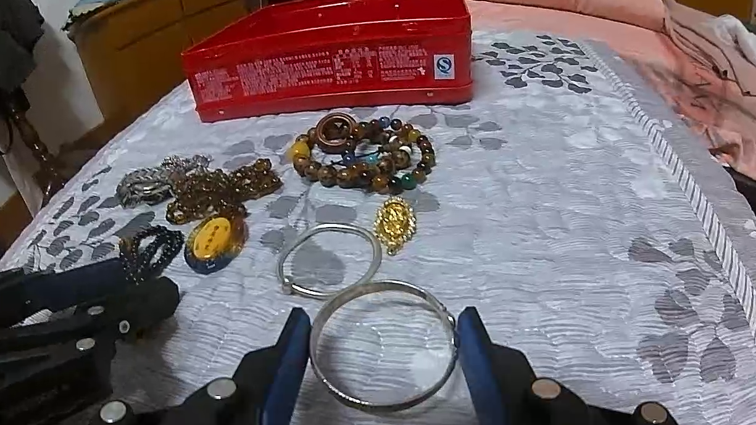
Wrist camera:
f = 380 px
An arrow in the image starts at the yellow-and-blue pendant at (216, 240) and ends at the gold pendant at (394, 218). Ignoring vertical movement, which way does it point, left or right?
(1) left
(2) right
2
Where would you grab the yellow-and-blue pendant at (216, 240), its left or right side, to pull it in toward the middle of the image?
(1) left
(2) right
2
